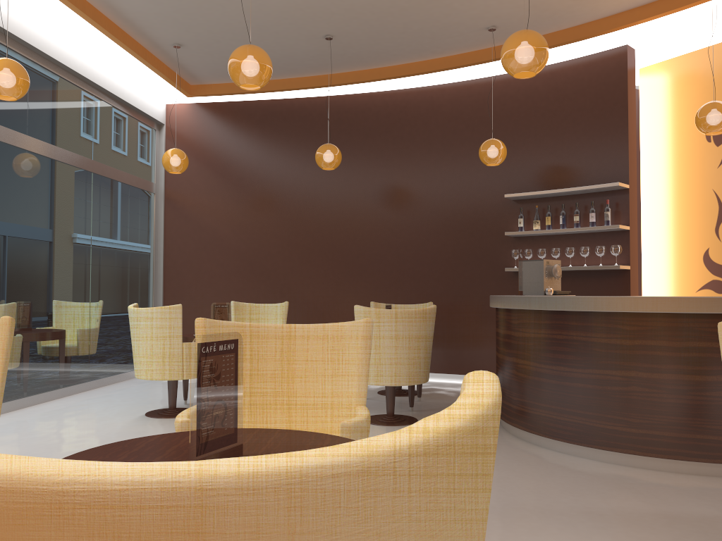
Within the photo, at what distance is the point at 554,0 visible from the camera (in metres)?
6.15

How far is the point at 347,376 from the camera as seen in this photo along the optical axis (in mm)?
2541

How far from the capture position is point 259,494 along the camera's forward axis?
1.62 ft

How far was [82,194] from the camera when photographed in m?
7.02

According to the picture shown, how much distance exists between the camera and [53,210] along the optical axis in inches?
256

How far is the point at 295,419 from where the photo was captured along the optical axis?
2.64 meters

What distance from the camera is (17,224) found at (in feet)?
19.5

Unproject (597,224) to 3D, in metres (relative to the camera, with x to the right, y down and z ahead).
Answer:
(2.61, -0.51, 6.91)

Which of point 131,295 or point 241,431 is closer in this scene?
point 241,431

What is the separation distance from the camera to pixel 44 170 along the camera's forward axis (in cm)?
635

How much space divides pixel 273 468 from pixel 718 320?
401 cm

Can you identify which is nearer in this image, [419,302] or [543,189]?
[543,189]

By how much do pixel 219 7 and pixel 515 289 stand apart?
4.52 metres

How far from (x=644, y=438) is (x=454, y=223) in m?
4.31

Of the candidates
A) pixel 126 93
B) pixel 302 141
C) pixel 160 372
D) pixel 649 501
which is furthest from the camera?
pixel 302 141

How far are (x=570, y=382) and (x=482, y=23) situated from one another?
13.7ft

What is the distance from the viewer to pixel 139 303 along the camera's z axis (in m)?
8.30

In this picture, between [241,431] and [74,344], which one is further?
[74,344]

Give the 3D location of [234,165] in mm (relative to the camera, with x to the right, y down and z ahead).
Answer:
(-1766, -1461, 8727)

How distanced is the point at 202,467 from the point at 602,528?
9.81ft

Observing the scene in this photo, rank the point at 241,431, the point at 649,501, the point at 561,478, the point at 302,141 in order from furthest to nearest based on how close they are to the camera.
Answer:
1. the point at 302,141
2. the point at 561,478
3. the point at 649,501
4. the point at 241,431

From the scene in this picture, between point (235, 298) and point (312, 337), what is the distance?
6.18 m

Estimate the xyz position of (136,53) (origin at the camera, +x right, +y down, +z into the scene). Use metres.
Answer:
(-2.58, -2.49, 7.17)
